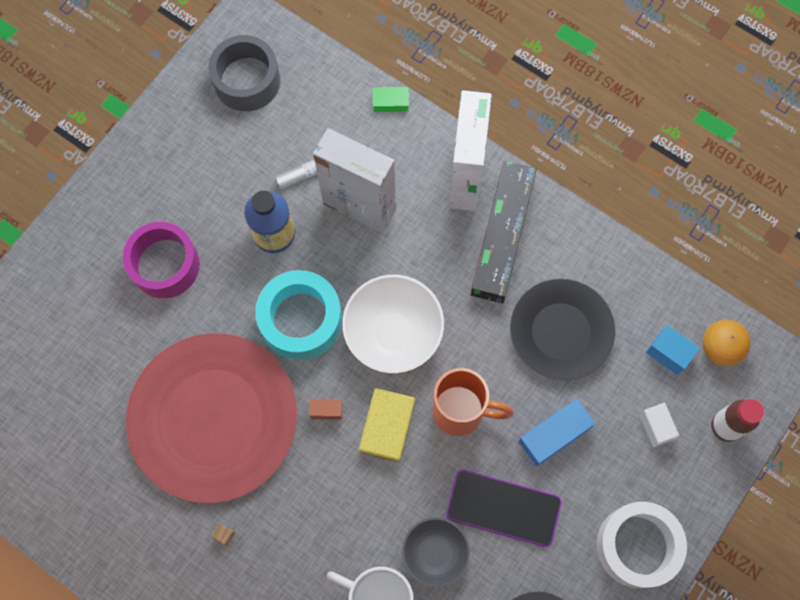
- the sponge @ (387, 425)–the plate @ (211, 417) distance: 0.24 m
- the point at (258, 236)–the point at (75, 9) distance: 1.12 m
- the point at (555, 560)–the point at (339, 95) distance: 0.73 m
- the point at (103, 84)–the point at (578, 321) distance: 1.25 m
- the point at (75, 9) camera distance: 2.35 m
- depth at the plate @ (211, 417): 1.49 m
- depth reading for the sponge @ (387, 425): 1.47 m
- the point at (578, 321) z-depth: 1.53 m
